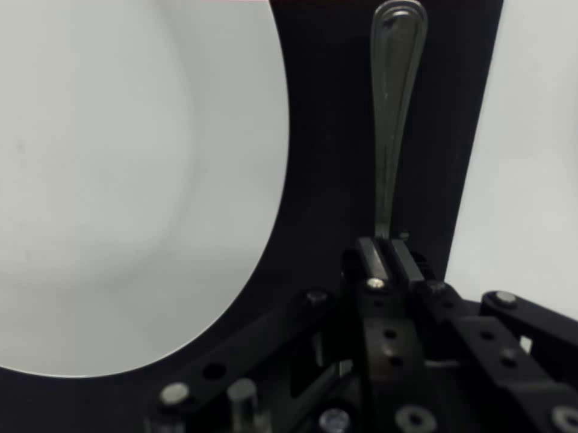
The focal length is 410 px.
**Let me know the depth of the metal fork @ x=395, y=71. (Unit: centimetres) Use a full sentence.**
The metal fork @ x=395, y=71 appears at a camera distance of 14.7cm.

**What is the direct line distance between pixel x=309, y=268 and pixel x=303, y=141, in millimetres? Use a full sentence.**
The actual distance between pixel x=309, y=268 and pixel x=303, y=141 is close to 58mm.

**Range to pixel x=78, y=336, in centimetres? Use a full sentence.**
The estimated depth of pixel x=78, y=336 from the camera is 20.3cm.

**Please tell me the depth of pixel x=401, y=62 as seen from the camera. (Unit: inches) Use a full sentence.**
From where the picture was taken, pixel x=401, y=62 is about 5.7in away.

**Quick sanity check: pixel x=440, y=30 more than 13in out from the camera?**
no

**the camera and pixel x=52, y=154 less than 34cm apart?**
yes

